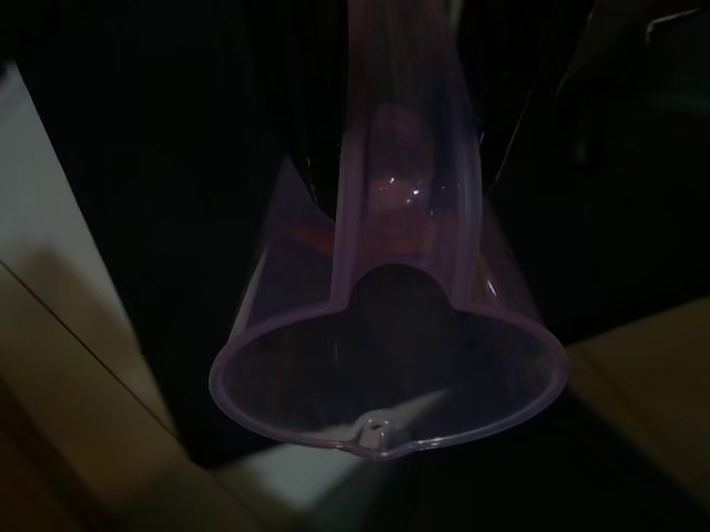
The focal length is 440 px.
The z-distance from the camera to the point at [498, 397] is 12.5 cm.
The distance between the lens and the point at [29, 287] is 71.4 cm.
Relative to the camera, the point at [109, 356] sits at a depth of 75.4 cm.
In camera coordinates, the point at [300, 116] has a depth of 6.9 cm.
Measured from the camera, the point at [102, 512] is 85.8 cm away.
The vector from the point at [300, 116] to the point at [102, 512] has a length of 105.5 cm.
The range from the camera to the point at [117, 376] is 77.0 cm.
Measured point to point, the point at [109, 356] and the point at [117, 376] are 4.2 cm apart.
